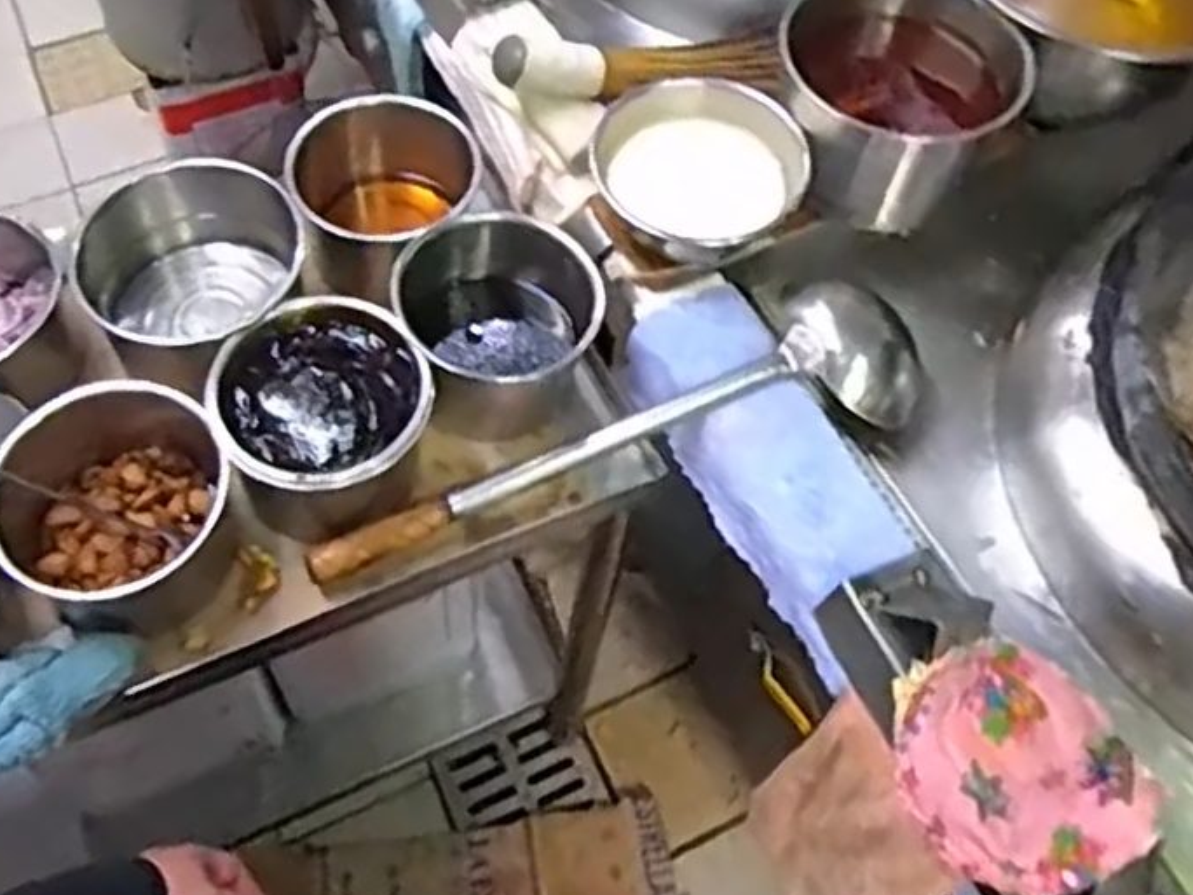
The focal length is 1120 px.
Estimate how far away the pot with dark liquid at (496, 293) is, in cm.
88.5
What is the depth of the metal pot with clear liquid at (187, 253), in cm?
89.4
